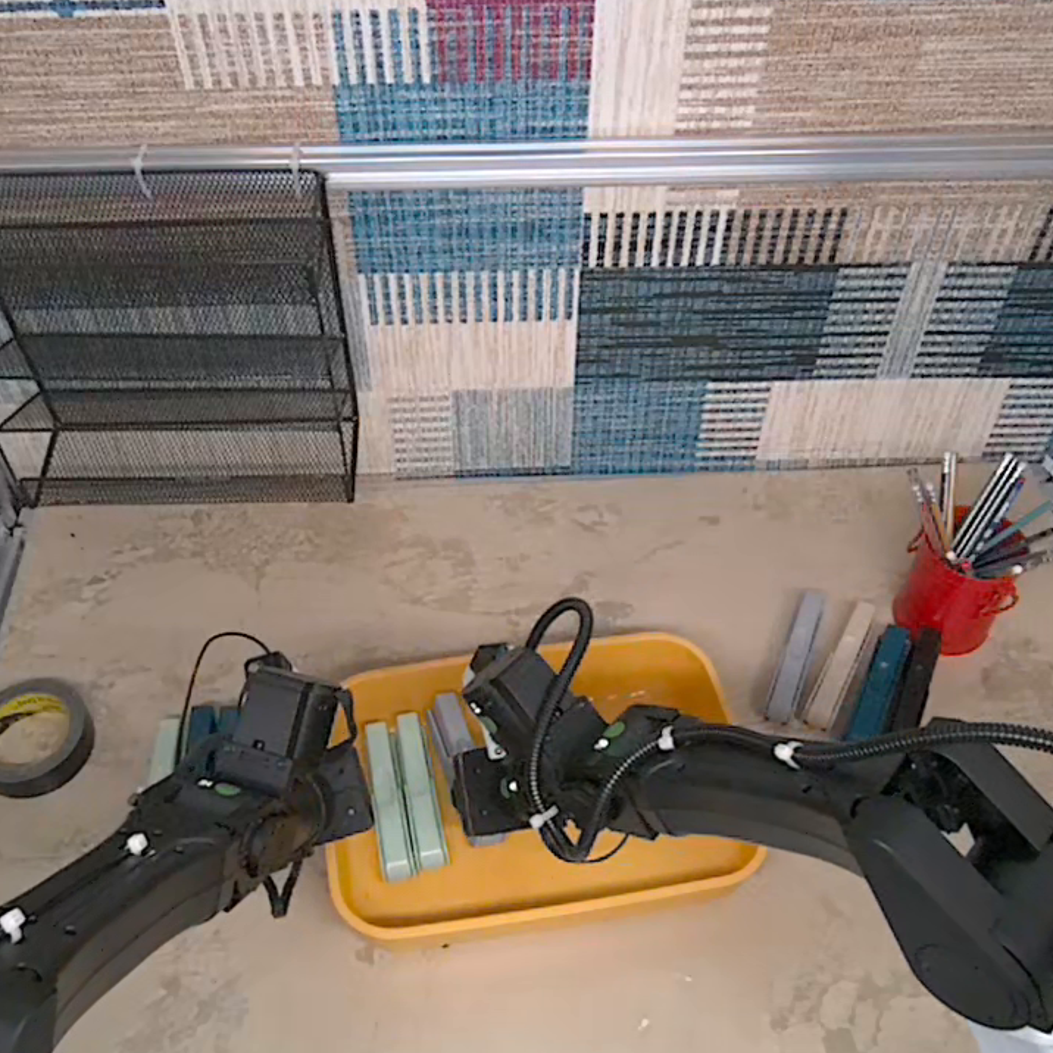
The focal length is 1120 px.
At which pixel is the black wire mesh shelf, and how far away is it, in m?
(116, 336), 1.110 m
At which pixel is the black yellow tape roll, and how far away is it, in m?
(27, 741), 1.031 m
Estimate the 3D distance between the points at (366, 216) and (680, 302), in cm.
31.7
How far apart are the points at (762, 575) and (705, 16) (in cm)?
52.5
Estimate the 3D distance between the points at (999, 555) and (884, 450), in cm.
25.0
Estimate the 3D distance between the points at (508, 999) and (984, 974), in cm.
43.7
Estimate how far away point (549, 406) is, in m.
1.197
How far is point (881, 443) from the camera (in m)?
1.251
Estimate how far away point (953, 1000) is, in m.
0.555
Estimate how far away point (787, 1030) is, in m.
0.864
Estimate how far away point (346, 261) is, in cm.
106.1
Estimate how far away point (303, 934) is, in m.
0.920
